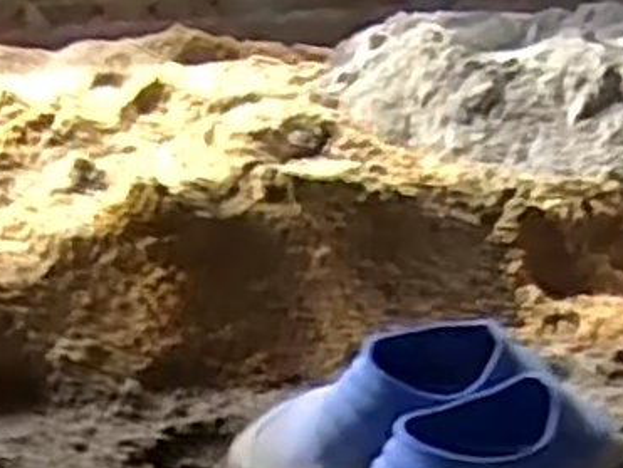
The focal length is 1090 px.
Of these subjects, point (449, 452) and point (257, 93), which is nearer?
point (449, 452)

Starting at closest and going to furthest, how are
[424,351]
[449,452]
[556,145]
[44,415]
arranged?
1. [449,452]
2. [424,351]
3. [44,415]
4. [556,145]

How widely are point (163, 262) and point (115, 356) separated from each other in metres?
0.125

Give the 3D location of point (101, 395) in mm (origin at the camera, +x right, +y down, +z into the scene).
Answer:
(-231, 178, 1181)

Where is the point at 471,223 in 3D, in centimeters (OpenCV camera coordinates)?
(20.7, -1.3, 146.2)

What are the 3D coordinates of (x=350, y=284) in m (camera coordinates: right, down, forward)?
(0.044, 0.060, 1.296)

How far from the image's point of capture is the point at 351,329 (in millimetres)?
1280

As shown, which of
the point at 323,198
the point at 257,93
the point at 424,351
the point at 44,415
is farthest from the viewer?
the point at 257,93

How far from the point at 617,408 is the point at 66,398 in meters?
0.587

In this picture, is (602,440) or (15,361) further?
(15,361)

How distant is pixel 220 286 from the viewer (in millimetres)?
1271

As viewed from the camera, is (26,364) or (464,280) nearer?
(26,364)

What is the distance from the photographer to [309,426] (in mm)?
868

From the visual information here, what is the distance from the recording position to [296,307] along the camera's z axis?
1.280 metres

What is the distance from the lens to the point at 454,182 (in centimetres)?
147.9

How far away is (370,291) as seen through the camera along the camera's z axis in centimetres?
129.7

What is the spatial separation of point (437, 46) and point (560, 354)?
0.580 metres

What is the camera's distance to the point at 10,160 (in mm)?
1466

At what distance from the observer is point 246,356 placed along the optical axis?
124.9 centimetres

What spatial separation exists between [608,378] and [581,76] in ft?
1.736

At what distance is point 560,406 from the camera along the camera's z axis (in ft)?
2.605

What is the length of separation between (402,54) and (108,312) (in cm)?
72.6

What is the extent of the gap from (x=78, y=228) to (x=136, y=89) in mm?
549
